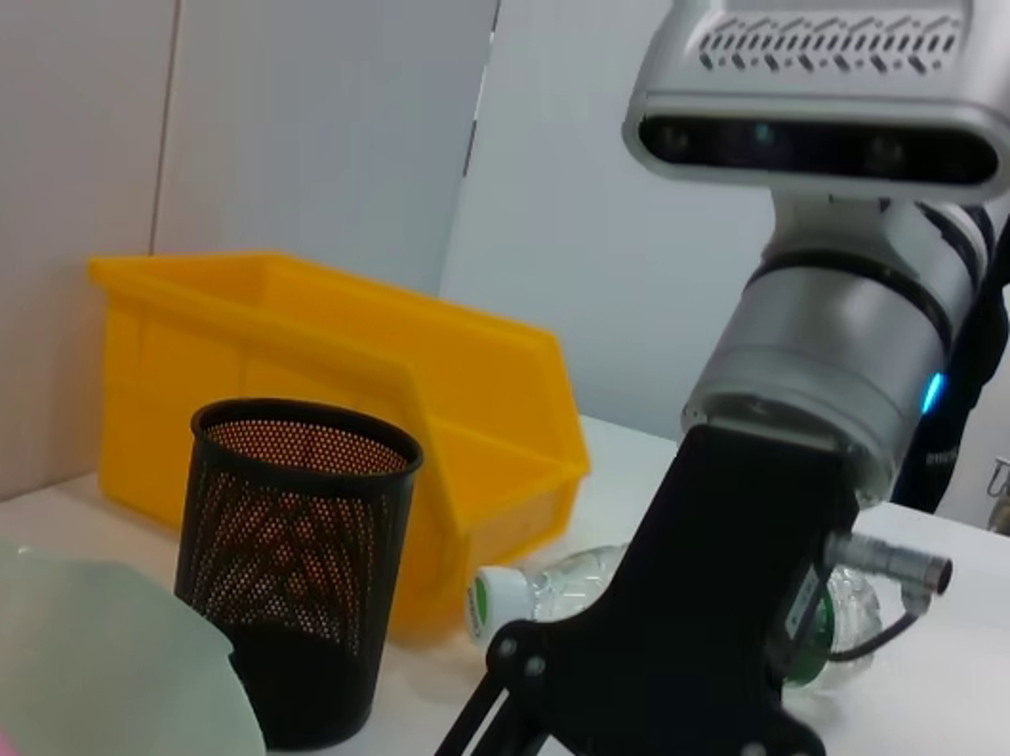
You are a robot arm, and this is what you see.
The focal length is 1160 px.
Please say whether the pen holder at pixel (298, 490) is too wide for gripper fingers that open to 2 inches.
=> Yes
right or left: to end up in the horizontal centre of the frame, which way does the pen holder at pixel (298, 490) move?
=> Right
